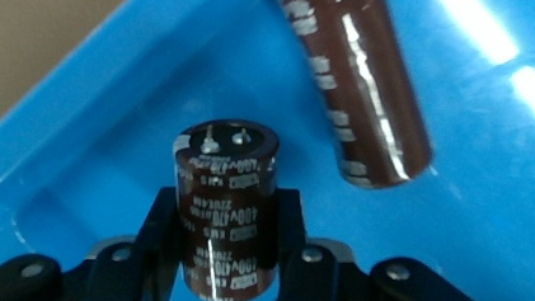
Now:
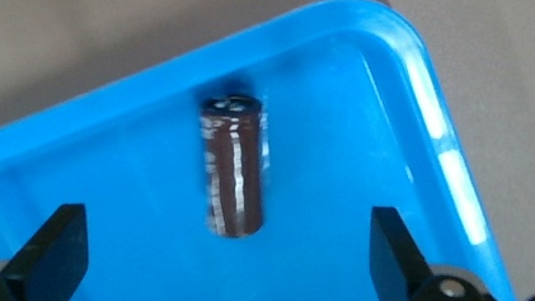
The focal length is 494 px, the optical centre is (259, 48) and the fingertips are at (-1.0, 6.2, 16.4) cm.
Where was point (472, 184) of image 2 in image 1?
out of view
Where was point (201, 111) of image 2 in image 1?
out of view
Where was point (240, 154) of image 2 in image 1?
[363, 40]
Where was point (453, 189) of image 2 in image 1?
out of view
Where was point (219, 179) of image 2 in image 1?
[343, 96]
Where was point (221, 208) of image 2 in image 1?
[359, 143]
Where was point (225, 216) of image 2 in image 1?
[368, 153]
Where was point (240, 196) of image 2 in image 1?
[381, 110]
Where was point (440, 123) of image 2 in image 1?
out of view
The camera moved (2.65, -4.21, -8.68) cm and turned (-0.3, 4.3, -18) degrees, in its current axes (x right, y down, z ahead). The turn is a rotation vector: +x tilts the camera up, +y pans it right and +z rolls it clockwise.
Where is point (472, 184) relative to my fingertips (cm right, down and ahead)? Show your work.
Same point in image 1: out of view, so can't triangulate
Estimated depth ≈ 21.1 cm
Right of the camera = (x - centre x) · depth / focal length = (472 - 259) · 21.1 / 494 = 9.1 cm
Down from the camera = (y - centre y) · depth / focal length = (184 - 48) · 21.1 / 494 = 5.8 cm
Offset = (right, down, depth) - fingertips = (9.1, 5.8, 21.1) - (-1.0, 6.2, 16.4) = (10.1, -0.4, 4.7) cm
Would closing now pinch that exact spot? no
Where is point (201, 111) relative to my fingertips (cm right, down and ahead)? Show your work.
Same point in image 1: out of view, so can't triangulate
Estimated depth ≈ 22.4 cm
Right of the camera = (x - centre x) · depth / focal length = (201 - 259) · 22.4 / 494 = -2.6 cm
Down from the camera = (y - centre y) · depth / focal length = (111 - 48) · 22.4 / 494 = 2.9 cm
Offset = (right, down, depth) - fingertips = (-2.6, 2.9, 22.4) - (-1.0, 6.2, 16.4) = (-1.6, -3.3, 6.0) cm
Would closing now pinch that exact spot? no
